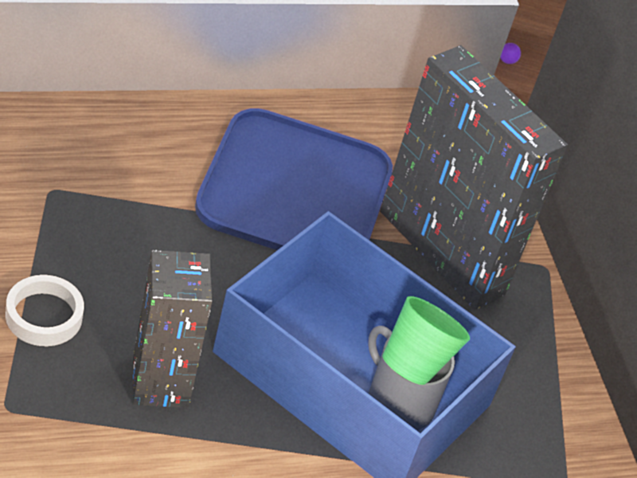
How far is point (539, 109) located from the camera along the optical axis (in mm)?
2572

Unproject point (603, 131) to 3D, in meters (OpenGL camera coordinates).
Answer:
(0.407, 0.154, -2.364)

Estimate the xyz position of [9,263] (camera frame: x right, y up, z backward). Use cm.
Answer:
(-39.7, -3.1, -212.0)

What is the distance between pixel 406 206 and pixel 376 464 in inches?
16.51

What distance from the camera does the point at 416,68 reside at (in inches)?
97.49

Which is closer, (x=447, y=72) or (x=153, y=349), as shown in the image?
(x=153, y=349)

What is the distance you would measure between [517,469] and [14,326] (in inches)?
25.42

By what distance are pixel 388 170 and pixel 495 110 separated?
0.324 m

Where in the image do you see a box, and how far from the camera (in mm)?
(171, 328), 1903 mm

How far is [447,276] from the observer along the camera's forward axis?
7.345 feet

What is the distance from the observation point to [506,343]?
79.78 inches

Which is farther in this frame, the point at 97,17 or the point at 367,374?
the point at 97,17

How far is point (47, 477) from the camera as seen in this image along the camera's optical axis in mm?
1912

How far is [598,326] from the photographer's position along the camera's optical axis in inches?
94.52

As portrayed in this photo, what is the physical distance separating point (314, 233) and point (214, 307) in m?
0.162

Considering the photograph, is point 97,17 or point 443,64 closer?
point 443,64

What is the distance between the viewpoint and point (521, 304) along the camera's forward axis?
224.2 centimetres

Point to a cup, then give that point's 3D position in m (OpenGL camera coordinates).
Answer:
(423, 341), at (0.123, -0.120, -1.939)

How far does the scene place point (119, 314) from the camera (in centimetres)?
209.7
